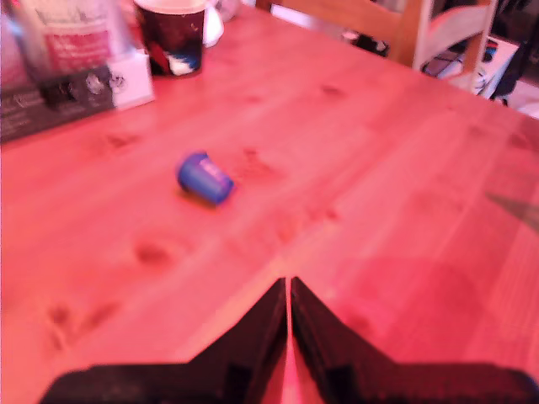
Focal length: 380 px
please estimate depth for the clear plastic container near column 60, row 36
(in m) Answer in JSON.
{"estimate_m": 0.333}
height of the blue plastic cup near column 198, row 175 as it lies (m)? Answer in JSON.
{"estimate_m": 0.032}
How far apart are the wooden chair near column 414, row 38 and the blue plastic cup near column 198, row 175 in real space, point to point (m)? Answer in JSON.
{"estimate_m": 0.477}
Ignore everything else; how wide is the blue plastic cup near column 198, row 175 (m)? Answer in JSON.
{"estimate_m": 0.030}
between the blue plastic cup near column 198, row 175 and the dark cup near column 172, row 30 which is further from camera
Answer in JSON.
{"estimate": "dark cup"}
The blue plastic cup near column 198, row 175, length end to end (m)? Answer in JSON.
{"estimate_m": 0.044}
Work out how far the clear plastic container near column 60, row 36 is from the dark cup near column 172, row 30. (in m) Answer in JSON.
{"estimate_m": 0.132}
